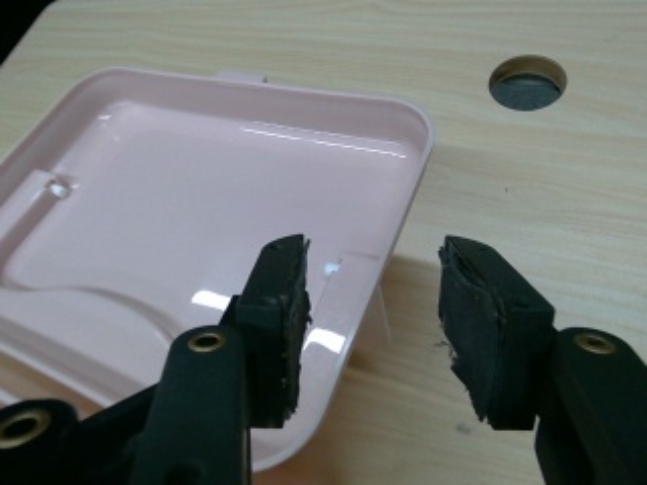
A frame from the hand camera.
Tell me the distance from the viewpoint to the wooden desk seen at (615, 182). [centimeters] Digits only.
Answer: 24.9
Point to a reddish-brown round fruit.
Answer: not found
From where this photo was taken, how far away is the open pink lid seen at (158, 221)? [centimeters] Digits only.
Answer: 22.1
